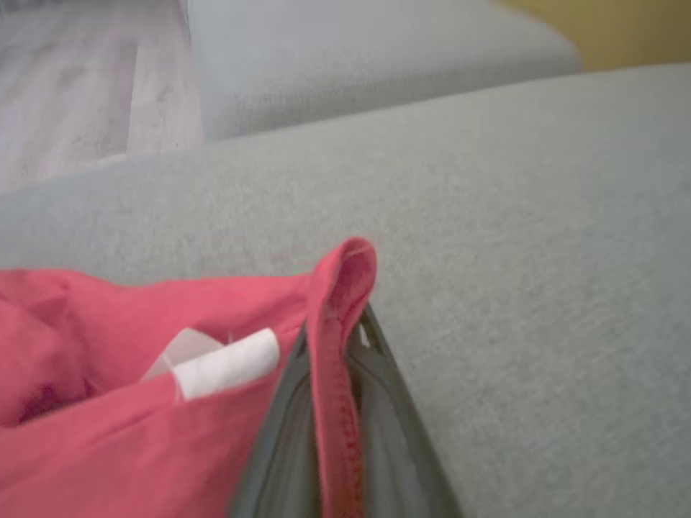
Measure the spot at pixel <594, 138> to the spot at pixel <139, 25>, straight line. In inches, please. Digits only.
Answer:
92.6
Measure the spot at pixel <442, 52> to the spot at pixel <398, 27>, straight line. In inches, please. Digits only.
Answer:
3.0
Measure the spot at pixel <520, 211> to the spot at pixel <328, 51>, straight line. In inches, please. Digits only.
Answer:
14.6
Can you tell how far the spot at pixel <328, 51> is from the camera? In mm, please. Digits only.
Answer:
444
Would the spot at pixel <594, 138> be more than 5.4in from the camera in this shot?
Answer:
yes
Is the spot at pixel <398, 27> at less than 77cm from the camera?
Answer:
yes
